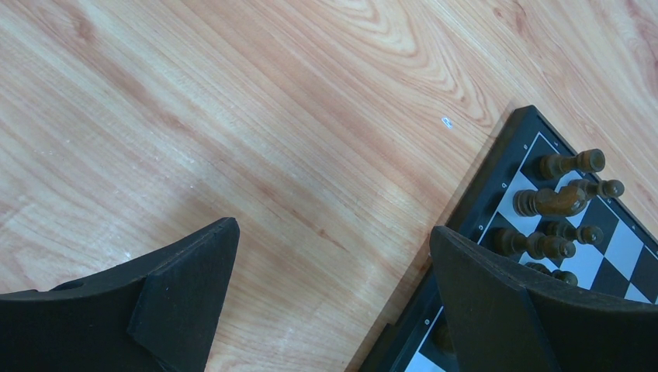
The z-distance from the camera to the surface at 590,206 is 22.9 centimeters.
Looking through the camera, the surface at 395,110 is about 20.1 centimeters away.
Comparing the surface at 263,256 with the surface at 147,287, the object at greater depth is the surface at 263,256.
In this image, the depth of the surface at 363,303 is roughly 18.8 centimeters.
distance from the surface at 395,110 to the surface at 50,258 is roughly 18.6 centimeters
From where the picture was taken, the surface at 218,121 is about 16.8 centimeters away.
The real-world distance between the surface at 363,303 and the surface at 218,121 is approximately 12.5 centimeters.
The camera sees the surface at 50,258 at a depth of 14.2 centimeters.
